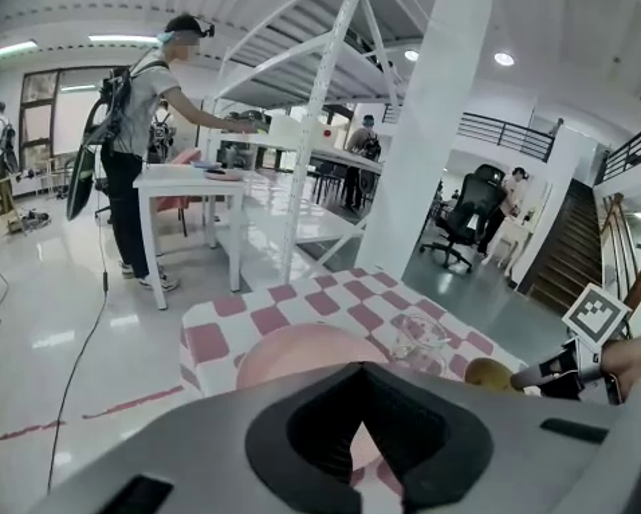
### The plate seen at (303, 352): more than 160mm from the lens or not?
yes

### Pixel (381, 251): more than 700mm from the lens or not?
yes

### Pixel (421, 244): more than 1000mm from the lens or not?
yes

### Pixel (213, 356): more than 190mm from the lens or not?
yes

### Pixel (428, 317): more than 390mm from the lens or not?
yes

